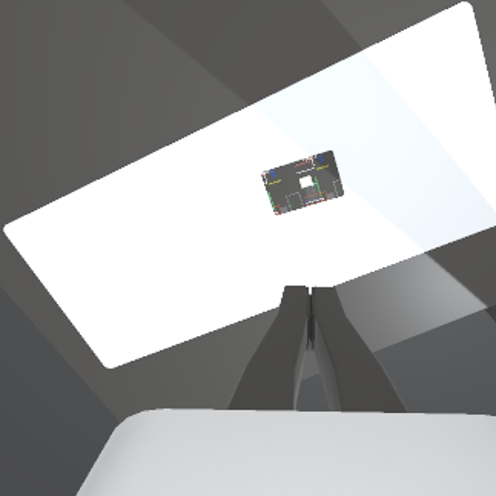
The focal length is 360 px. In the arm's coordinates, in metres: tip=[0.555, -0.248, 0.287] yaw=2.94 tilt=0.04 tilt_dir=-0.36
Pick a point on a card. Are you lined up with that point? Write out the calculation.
Card: at (303, 183)
Spot straight below the gripper: (312, 183)
Error right in the picture ≈ -0.011 m
Error up in the picture ≈ 0.000 m
Picture right, in the arm's axes = (cos(yaw), sin(yaw)) = (cos(2.94), sin(2.94)) = (-0.980, 0.200)
Picture up, in the arm's axes = (-sin(yaw), cos(yaw)) = (-0.200, -0.980)
Move = error right × picture right + error up × picture up = -0.011 × (-0.980, 0.200) + 0.000 × (-0.200, -0.980) = (0.011, -0.002) m
Goal = tip + move = (0.555, -0.248) + (0.011, -0.002) = (0.566, -0.250) m
Distance to move = √(0.011² + (-0.002)²) = 0.011 m
Lined up (within 0.02 m)? 0.011 < 0.02, so yes
